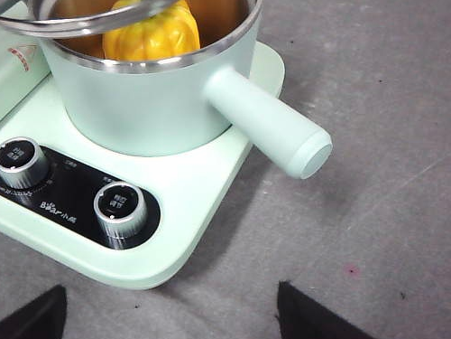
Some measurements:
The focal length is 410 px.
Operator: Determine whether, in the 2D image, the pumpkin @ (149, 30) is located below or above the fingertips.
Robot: above
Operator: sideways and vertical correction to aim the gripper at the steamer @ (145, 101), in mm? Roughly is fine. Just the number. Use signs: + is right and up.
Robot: [-16, 36]
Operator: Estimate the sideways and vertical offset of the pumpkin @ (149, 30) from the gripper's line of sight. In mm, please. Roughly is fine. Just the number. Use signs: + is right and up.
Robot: [-16, 79]
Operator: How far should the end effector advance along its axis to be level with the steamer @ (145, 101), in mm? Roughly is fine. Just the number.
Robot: 159
